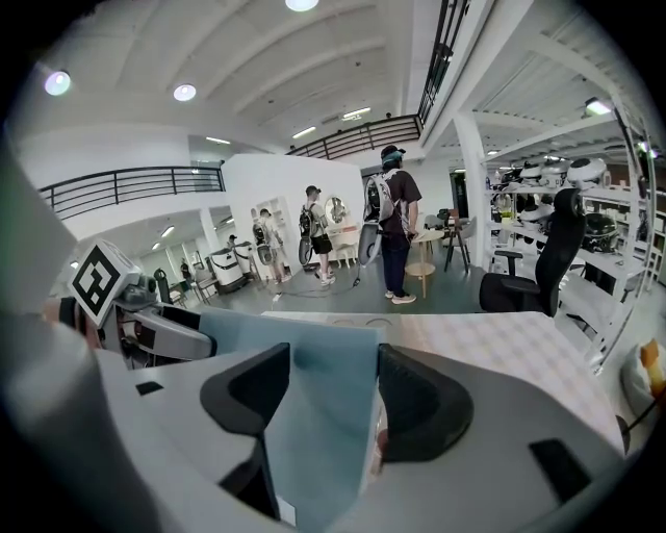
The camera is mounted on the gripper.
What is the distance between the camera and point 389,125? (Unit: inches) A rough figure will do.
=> Roughly 137 inches from the viewpoint.
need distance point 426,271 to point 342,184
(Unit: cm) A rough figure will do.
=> 240 centimetres
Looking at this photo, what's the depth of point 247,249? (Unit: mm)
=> I'd estimate 4010 millimetres.
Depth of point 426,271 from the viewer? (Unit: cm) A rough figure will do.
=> 176 centimetres from the camera.
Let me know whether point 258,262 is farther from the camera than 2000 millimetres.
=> Yes
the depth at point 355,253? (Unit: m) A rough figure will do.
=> I'd estimate 3.46 metres.
